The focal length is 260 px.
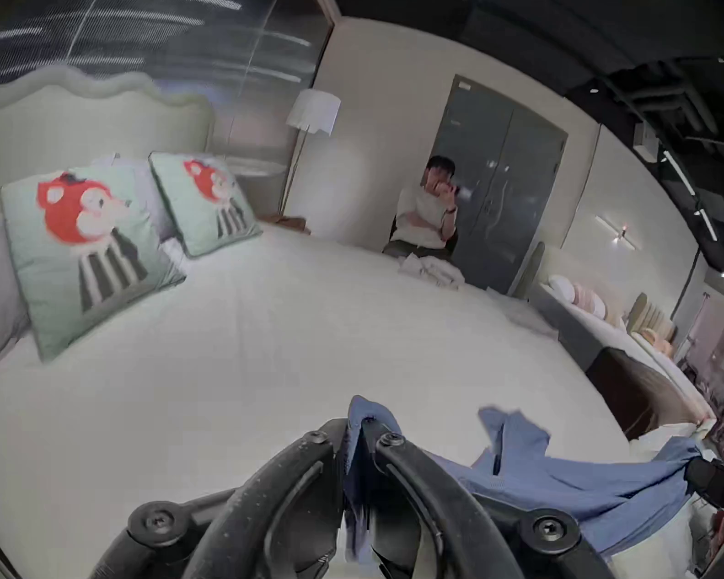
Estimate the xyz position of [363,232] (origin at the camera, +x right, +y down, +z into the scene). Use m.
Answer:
(0.020, -0.615, 2.764)

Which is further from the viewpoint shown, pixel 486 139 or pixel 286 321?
pixel 486 139

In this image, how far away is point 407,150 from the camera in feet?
7.90

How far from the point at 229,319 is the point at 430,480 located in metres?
0.53

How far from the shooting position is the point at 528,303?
126.8 centimetres

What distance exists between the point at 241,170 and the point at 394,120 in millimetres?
1608

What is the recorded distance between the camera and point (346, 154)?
8.106ft

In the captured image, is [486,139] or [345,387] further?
[486,139]

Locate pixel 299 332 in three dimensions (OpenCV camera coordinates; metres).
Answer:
(-0.132, 0.090, 0.535)

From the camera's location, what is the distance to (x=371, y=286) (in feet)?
2.85

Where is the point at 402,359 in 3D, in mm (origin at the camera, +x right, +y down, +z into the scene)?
(89, 152, 549)

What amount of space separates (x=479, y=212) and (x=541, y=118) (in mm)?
1429

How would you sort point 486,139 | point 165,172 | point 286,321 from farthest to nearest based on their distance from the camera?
1. point 486,139
2. point 165,172
3. point 286,321

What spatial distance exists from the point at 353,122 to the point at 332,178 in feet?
2.10

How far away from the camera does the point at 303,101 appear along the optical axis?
162.2 cm

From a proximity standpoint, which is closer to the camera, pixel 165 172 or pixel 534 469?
pixel 534 469

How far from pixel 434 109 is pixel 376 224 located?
1.40 meters

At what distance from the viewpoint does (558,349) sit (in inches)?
34.81

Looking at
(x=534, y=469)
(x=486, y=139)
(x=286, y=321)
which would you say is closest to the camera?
(x=534, y=469)

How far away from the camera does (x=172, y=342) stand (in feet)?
1.27

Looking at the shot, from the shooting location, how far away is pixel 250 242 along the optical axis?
0.95 metres

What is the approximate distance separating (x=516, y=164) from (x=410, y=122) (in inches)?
48.09

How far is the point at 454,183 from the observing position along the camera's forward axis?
2512 millimetres
